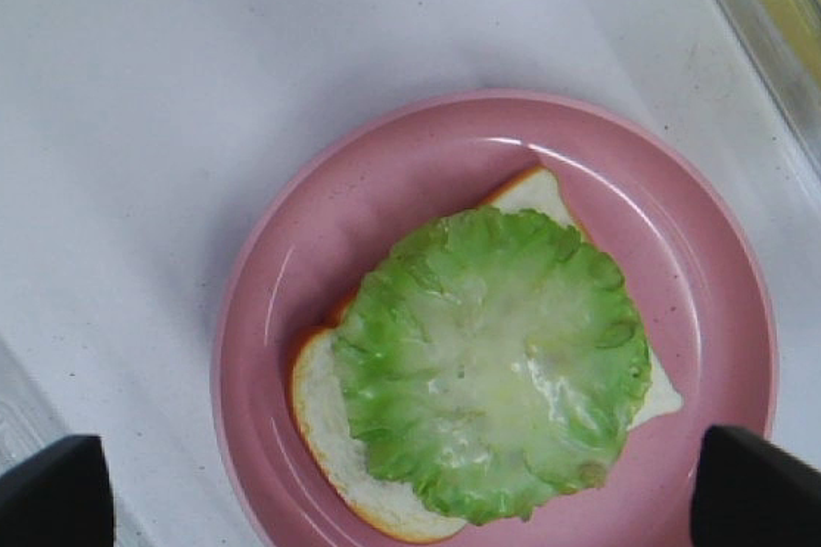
The forward distance from the fingertips along the gripper's axis to the lettuce leaf is 14 cm.
Measured sideways from the fingers, the position of the bread slice is 3 cm to the left.
The axial distance from the jaws to the bread slice is 13 cm.
The forward distance from the fingertips along the gripper's axis to the pink plate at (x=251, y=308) is 15 cm.
To bring the tool in line with the pink plate, nudge it left.
